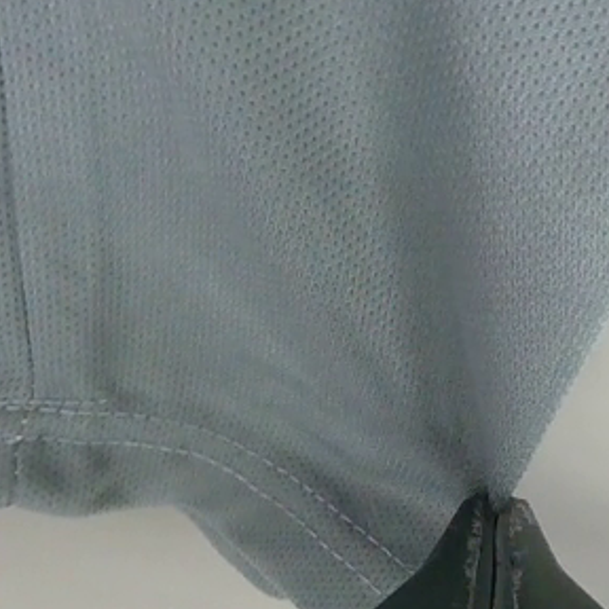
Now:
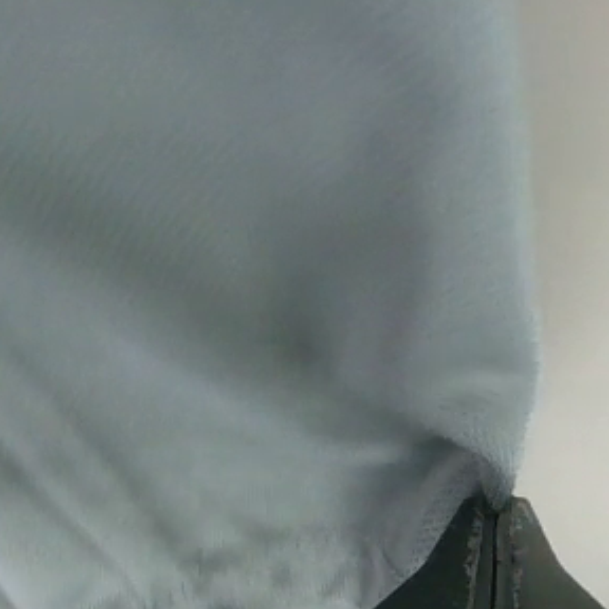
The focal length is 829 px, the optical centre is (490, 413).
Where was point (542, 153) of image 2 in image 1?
out of view
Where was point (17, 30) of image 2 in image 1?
out of view
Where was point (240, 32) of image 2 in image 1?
out of view
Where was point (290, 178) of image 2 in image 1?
out of view
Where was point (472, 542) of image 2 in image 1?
on the gripper
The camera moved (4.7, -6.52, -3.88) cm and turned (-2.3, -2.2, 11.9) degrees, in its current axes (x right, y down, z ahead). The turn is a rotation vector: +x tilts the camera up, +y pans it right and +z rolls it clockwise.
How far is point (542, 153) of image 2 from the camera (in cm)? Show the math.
Same point in image 1: out of view, so can't triangulate
Estimated depth ~ 11.7 cm
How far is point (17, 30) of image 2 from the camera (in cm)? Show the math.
Same point in image 1: out of view, so can't triangulate
Estimated depth ~ 9.8 cm
